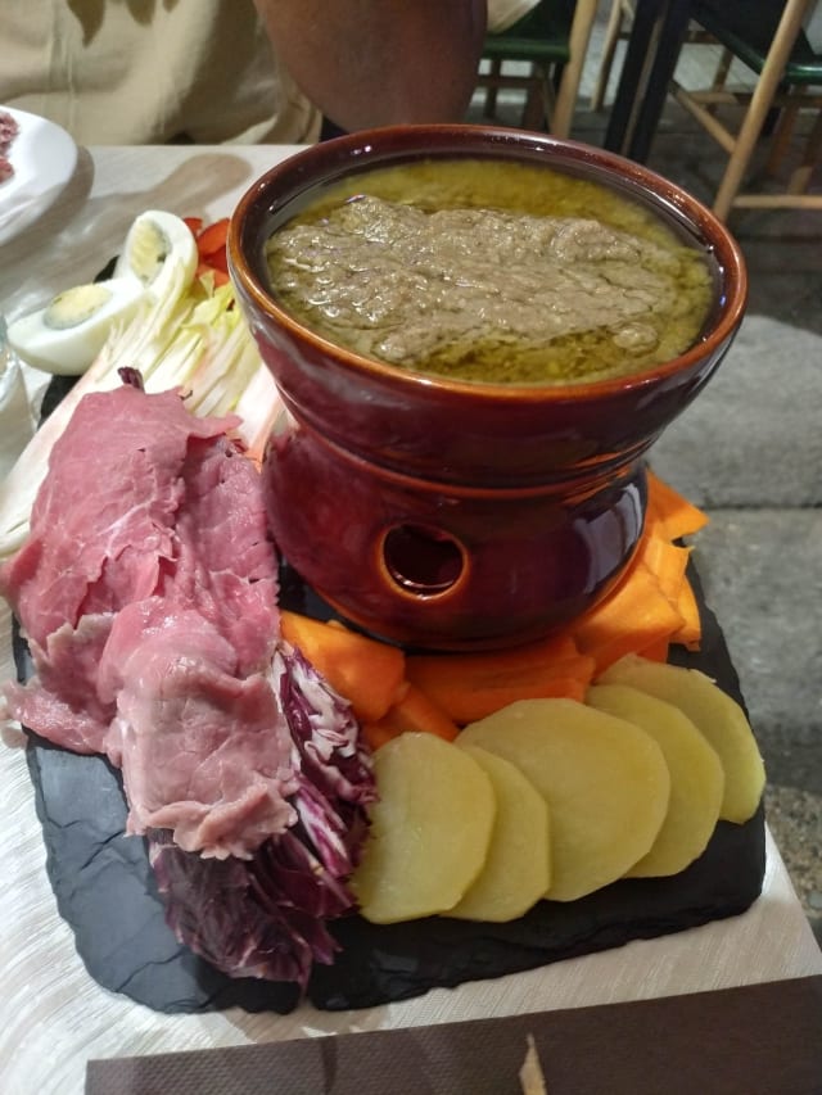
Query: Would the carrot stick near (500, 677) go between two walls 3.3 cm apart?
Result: yes
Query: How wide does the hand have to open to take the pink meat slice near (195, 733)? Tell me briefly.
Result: 4.3 cm
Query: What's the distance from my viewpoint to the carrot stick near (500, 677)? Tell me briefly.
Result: 41.8 cm or so.
